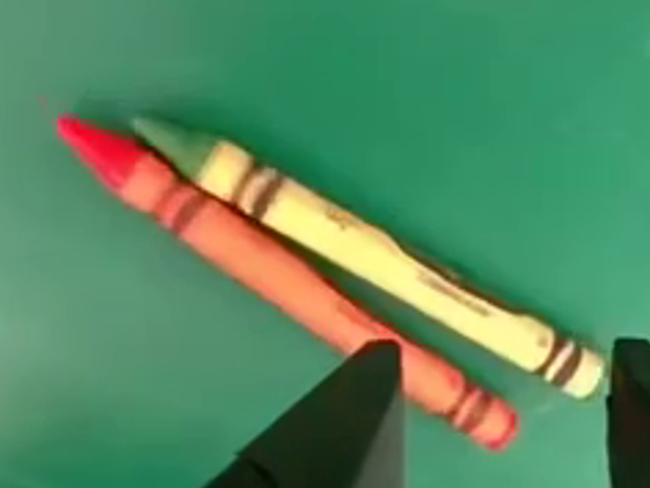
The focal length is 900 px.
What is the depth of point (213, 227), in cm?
14.3
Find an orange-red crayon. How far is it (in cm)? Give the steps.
Location: (188, 213)
Edge pixels: (59, 122), (509, 440)
Size in the image = √((509 - 59)² + (440 - 122)²) = 551 px
Actual size ≈ 9.2 cm
Distance from the camera = focal length × actual size / size in the image = 900 × 9.2 / 551 = 15.0 cm
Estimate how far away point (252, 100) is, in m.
0.144
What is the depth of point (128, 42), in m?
0.139
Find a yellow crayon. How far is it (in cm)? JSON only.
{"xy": [213, 161], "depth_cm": 13.9}
